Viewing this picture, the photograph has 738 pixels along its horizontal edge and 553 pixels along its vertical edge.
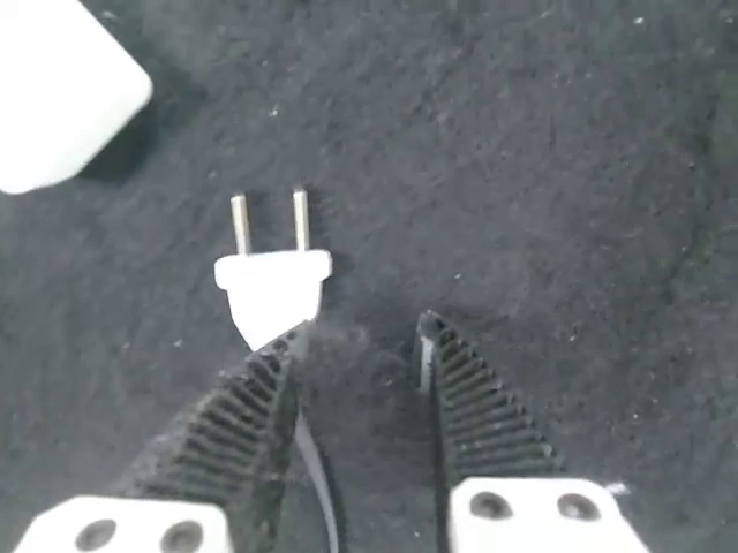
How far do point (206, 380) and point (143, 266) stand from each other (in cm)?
3.2

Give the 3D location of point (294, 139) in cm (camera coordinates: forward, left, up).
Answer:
(11.2, 1.5, 2.8)

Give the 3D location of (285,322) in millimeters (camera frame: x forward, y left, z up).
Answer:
(123, 18, -13)

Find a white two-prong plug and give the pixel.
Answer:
[273, 286]

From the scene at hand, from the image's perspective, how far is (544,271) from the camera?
0.410 feet

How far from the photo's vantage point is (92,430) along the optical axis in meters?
0.132

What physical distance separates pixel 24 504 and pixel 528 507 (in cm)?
13.2

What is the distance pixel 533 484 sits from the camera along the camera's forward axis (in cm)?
7.9

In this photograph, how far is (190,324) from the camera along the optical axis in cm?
12.4

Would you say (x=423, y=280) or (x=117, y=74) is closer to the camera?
(x=117, y=74)

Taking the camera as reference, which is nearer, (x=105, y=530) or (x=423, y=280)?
(x=105, y=530)

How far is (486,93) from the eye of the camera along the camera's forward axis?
0.111 meters

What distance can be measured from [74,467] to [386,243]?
0.099 m

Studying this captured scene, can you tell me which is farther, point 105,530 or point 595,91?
point 595,91

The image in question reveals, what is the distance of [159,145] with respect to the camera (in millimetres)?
111

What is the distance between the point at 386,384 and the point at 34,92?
0.096 meters

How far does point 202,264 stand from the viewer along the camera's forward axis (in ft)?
0.392

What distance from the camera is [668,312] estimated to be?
0.130m
